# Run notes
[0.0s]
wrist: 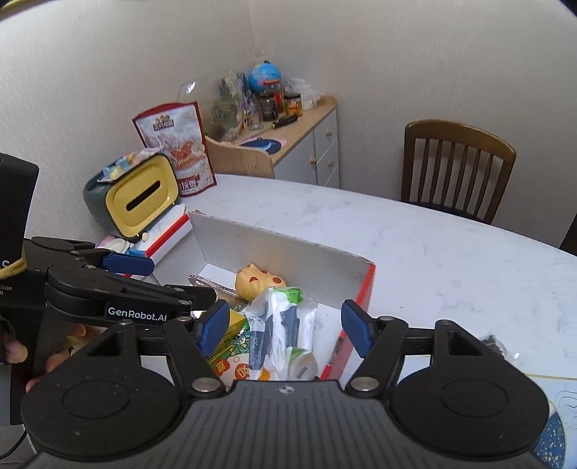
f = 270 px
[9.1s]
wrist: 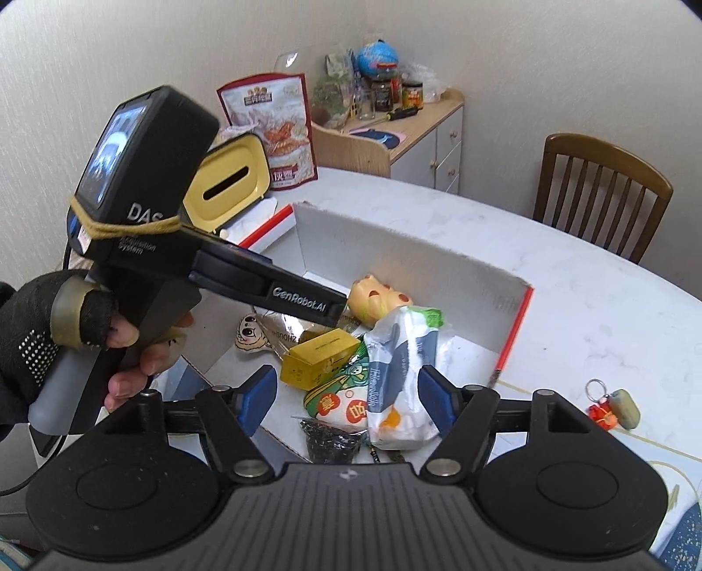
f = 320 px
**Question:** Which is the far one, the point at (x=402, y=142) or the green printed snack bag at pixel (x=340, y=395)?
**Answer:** point at (x=402, y=142)

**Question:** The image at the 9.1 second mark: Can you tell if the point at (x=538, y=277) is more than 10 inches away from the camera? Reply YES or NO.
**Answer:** YES

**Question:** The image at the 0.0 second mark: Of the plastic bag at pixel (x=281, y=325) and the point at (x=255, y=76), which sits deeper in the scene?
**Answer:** point at (x=255, y=76)

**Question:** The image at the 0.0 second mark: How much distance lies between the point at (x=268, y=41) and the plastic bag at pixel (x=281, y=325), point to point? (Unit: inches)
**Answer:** 44.6

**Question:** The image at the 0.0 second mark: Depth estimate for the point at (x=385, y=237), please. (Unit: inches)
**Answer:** 17.4

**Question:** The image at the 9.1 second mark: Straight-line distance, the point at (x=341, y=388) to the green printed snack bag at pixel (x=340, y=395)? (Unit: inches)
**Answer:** 0.3

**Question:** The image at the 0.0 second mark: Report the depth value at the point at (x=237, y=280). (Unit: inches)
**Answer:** 14.0

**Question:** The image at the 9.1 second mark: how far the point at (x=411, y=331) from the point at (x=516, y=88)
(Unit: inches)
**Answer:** 39.2

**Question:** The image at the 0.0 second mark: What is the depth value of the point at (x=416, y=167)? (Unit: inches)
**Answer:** 37.7

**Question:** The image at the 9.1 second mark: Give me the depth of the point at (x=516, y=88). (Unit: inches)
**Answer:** 30.9

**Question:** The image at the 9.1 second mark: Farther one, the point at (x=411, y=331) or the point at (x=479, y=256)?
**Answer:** point at (x=479, y=256)

